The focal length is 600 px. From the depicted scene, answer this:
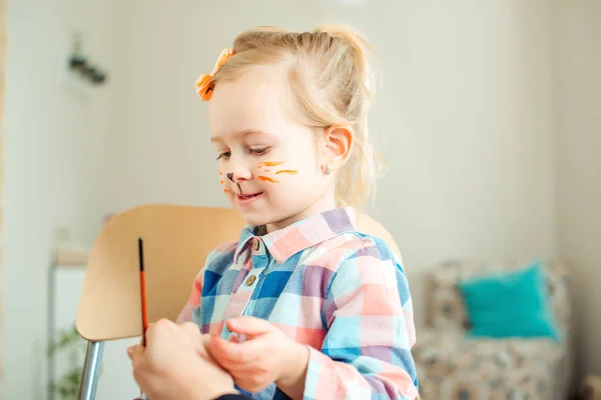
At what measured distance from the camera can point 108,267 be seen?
0.73 meters

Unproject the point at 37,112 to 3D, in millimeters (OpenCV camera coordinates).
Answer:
(-791, -264, 1810)

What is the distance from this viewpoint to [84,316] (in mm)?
704

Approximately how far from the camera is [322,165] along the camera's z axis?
0.54m

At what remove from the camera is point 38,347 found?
5.92ft

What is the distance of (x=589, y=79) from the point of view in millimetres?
2389

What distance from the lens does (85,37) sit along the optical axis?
2.09 meters

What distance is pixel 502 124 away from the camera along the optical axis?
103 inches

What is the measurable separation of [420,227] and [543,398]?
33.2 inches

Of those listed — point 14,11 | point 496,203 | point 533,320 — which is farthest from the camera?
point 496,203

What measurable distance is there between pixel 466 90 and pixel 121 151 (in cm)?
148

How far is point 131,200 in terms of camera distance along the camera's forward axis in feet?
7.84

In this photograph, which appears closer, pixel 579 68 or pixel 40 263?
pixel 40 263

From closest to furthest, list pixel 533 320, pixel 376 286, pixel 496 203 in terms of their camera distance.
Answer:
pixel 376 286 → pixel 533 320 → pixel 496 203

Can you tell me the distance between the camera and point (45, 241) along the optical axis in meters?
1.85

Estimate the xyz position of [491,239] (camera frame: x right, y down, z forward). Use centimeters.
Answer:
(84, 17, 265)

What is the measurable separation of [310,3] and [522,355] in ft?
5.11

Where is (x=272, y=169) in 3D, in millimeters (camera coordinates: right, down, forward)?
(-23, -25, 498)

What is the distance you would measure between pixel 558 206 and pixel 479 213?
13.6 inches

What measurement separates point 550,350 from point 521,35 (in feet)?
4.44

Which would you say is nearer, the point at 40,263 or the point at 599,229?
the point at 40,263

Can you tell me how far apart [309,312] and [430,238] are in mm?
2239

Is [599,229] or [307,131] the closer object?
[307,131]
